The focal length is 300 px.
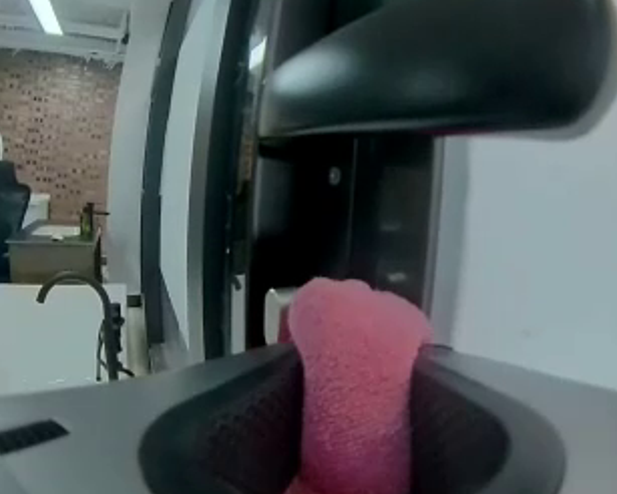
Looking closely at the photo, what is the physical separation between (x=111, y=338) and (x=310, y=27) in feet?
3.197

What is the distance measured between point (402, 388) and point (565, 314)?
5.9cm

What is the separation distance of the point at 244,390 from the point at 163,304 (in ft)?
6.169

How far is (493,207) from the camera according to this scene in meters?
0.096

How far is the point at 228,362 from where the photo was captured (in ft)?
0.310

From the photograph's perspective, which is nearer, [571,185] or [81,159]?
[571,185]

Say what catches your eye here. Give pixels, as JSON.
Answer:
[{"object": "black door handle", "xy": [445, 77]}]

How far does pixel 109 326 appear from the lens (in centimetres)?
83.1

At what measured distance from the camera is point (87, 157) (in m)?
3.340

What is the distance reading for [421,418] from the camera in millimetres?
93

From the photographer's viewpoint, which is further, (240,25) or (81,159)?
(81,159)

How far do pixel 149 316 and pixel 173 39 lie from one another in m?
1.620

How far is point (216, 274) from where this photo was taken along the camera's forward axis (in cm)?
19.2

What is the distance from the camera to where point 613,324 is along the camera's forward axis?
0.067 m

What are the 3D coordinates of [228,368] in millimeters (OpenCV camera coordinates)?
(-24, 36, 89)

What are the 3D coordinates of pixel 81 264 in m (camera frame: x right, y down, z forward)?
(-1.256, 0.133, 1.554)

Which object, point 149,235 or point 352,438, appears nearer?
point 352,438

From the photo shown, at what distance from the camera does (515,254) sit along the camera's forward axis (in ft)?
0.303
